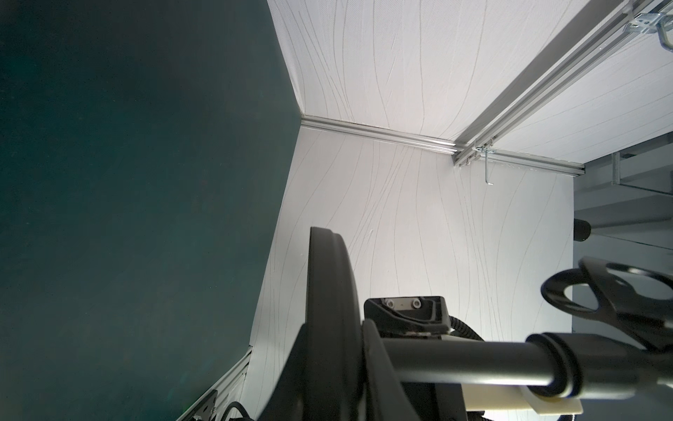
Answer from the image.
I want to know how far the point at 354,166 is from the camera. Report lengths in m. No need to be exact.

About 0.80m from the camera.

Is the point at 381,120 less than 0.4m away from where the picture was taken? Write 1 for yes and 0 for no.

0

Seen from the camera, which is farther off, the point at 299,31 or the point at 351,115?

The point at 351,115 lies farther out.

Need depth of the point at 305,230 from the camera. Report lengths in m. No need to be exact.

The camera is 0.76m from the point at 305,230.

